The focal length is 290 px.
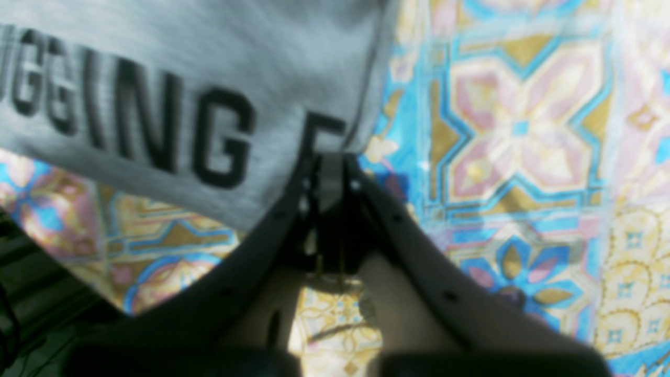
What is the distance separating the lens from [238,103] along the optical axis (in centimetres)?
13.7

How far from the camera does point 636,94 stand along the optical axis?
0.127 meters

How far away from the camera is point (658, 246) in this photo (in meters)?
0.140

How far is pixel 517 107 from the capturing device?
13.2 cm

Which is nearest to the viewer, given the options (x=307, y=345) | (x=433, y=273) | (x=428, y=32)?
(x=433, y=273)

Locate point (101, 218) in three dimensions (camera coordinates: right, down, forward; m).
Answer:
(-0.127, 0.016, 0.155)

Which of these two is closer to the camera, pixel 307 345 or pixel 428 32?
pixel 428 32

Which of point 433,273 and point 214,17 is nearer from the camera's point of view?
point 433,273

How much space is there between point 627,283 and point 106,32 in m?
0.285

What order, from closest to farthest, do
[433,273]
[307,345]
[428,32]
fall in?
[433,273] → [428,32] → [307,345]

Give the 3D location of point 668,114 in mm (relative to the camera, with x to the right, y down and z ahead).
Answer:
(151, -34, 127)

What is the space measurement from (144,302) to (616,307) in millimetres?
257

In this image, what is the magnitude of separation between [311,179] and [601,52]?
0.456ft

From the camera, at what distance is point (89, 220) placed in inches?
6.11

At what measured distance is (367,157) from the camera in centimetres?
14.0

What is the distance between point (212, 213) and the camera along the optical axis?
0.490ft

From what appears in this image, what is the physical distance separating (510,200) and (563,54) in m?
0.068

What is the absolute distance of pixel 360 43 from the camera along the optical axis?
12.9 centimetres

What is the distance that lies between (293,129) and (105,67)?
95mm

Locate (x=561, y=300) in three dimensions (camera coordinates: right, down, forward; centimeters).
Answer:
(11.9, 5.9, 14.9)

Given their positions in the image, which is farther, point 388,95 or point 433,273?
point 388,95

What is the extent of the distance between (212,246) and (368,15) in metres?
0.137

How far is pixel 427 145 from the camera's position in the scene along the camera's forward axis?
0.137m
